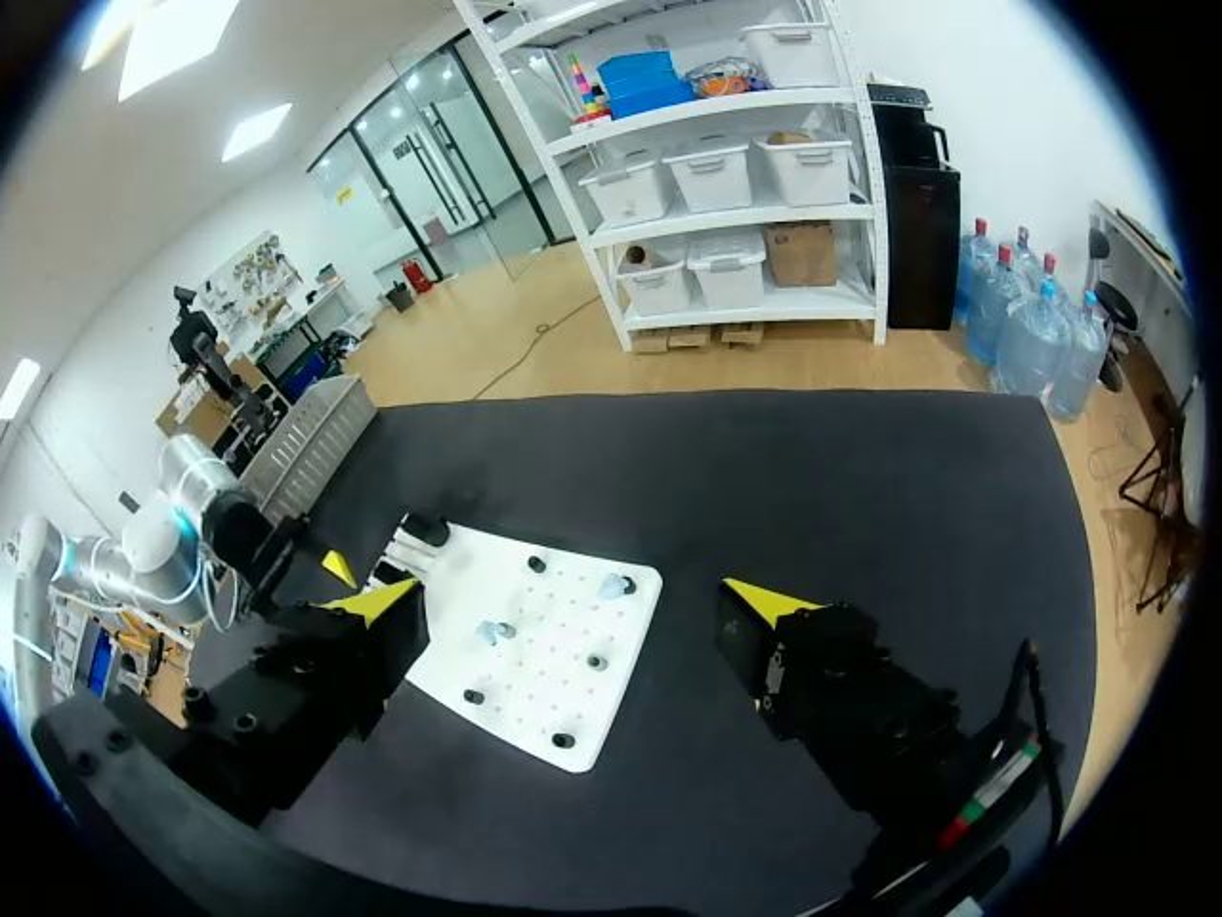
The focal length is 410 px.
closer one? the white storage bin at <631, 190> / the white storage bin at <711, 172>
The white storage bin at <711, 172>.

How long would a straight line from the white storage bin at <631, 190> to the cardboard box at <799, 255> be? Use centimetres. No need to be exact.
69cm.

